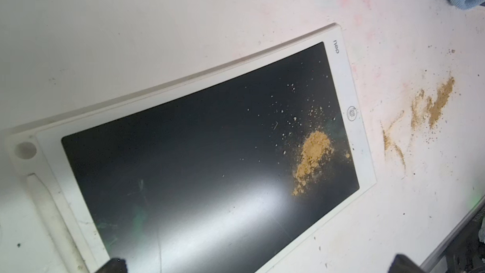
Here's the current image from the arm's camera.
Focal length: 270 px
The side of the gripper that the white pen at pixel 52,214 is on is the left.
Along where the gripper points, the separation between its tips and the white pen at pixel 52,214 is 1.8 in.
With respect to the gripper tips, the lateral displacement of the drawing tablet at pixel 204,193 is 1.5 in to the left.
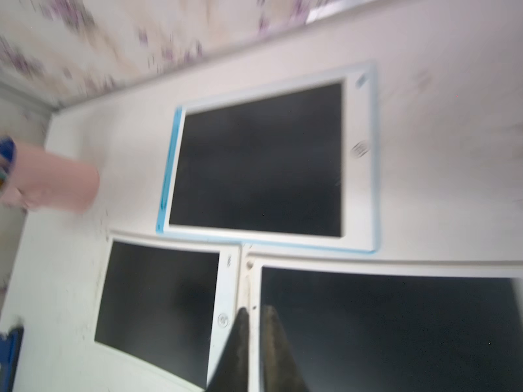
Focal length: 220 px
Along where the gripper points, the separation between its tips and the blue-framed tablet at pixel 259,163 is 7.8 in.
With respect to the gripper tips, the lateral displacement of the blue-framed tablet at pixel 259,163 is 0.3 in to the right.
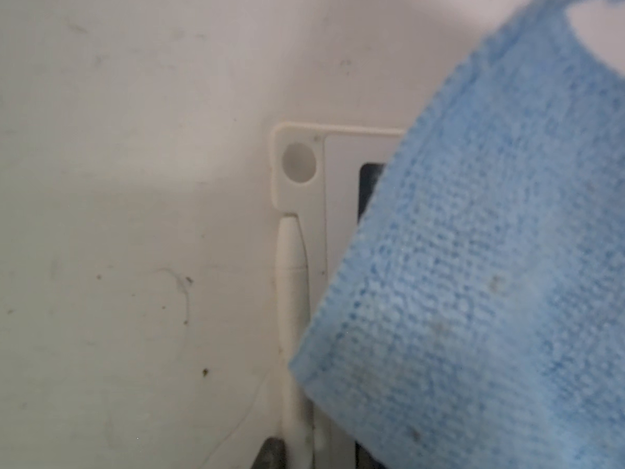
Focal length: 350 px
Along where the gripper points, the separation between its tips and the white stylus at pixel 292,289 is 0.2 in.
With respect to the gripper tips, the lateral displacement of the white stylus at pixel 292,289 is 0.3 in to the left.
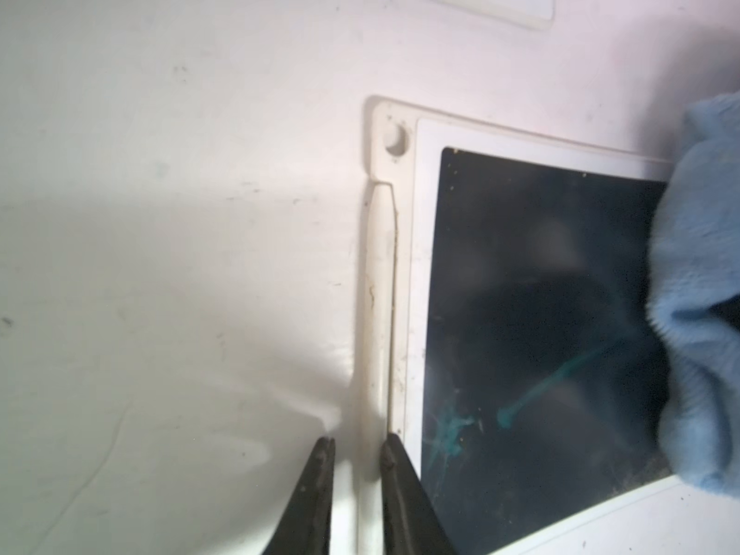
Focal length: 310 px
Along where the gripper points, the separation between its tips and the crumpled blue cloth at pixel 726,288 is 1.5 in.
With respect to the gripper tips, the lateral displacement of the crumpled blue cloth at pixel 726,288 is 5.3 in to the right.
